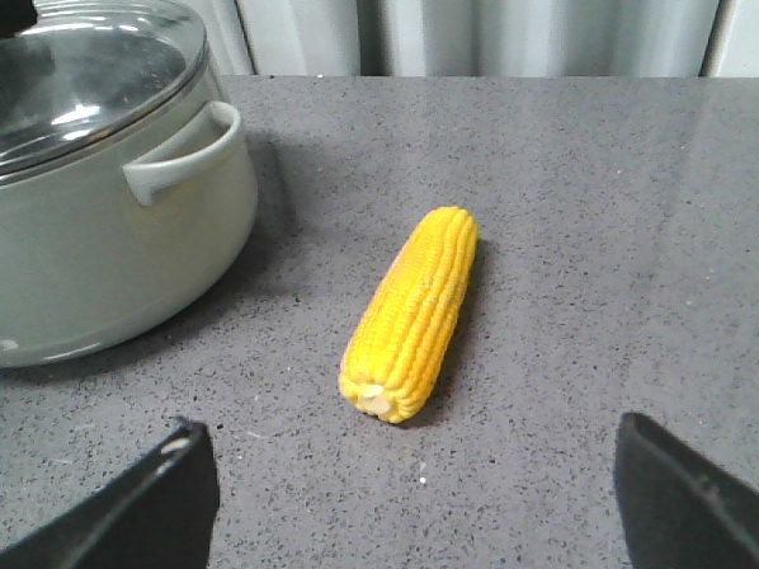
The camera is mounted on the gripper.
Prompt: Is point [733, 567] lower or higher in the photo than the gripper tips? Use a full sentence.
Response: In the photo, point [733, 567] appears lower than the gripper tips.

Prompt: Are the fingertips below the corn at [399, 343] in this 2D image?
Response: Yes.

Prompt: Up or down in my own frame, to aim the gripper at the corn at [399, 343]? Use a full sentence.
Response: To aim directly at the corn at [399, 343], the end effector must shift, in its own frame, down.

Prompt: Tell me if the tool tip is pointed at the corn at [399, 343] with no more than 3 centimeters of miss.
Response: no

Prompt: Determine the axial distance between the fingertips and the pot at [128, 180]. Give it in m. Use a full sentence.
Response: Moving straight along its axis, the tool tip reaches the level of the pot at [128, 180] after 0.205 meters.

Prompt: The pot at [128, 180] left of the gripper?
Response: yes

